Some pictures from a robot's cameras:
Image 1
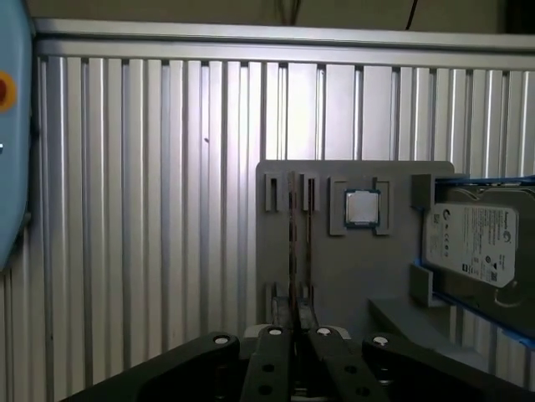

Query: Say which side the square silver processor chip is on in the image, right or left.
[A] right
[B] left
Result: A
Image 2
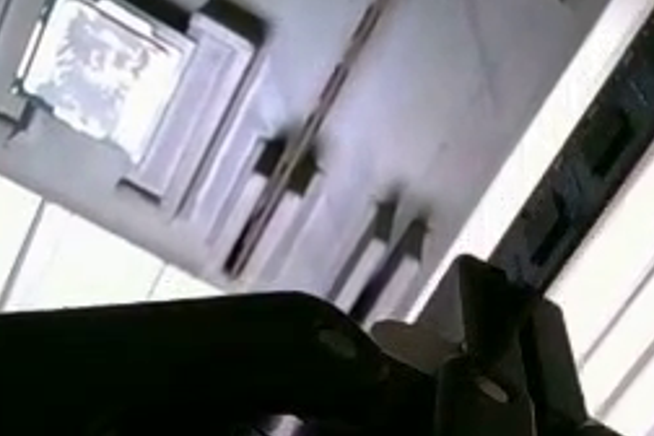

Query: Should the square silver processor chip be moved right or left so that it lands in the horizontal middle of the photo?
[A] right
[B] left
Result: A
